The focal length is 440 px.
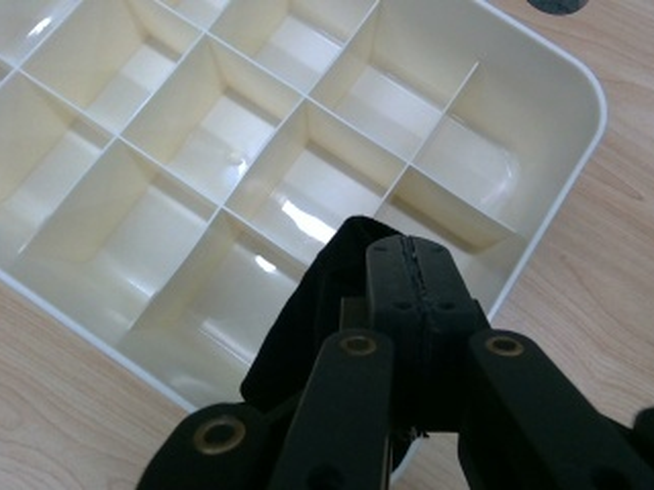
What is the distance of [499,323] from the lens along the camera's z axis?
232mm

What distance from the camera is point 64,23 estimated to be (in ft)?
0.717

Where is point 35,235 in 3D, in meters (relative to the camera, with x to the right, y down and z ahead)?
(-0.122, -0.004, 0.196)

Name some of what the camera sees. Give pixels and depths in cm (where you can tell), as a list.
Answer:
- black material (321,292)
- tray (579,154): 17.3 cm

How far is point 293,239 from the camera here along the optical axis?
24.2 centimetres

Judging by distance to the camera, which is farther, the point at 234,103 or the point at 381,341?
the point at 234,103

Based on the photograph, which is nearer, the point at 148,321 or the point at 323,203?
the point at 148,321

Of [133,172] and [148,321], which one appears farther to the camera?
[133,172]

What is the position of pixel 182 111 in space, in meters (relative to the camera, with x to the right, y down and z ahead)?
(-0.073, -0.069, 0.234)

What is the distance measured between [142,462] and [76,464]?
0.031 m

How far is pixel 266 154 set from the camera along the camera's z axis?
0.209 metres

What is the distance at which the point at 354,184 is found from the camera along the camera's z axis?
0.246m

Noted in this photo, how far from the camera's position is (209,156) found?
25.1 cm

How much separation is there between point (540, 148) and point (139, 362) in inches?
8.15

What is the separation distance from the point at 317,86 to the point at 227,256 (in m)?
0.099

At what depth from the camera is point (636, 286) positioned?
0.762ft

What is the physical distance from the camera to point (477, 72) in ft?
0.698

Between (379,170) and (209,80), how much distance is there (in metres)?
0.101
